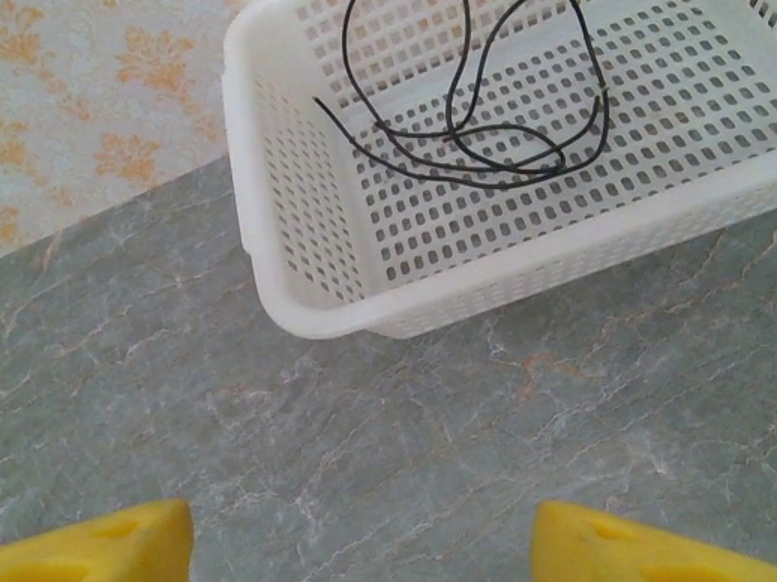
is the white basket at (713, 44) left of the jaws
no
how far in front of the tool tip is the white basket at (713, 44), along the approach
Roughly 340mm.
